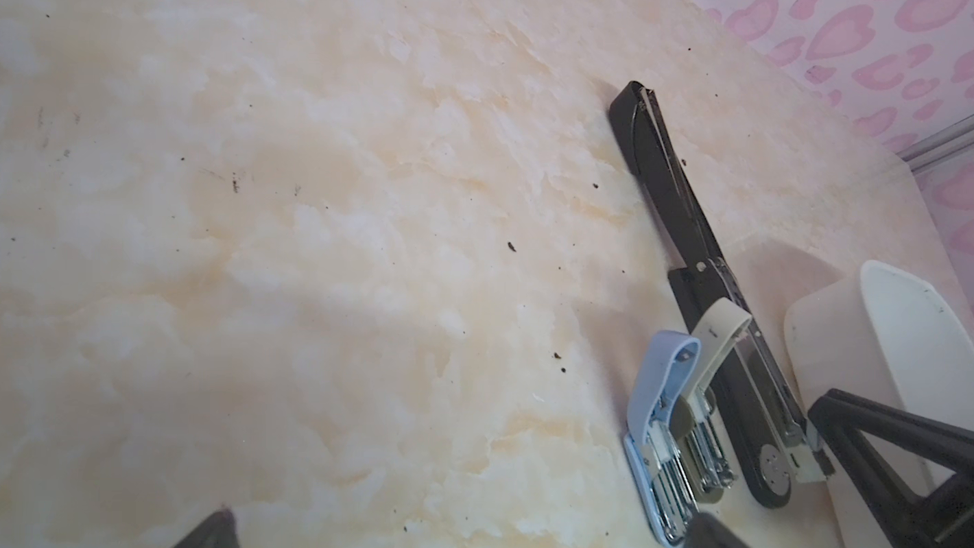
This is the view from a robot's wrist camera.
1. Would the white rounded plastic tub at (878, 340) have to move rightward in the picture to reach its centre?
no
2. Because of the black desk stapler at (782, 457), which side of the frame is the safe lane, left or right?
left
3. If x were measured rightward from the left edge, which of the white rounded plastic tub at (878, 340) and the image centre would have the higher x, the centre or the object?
the object
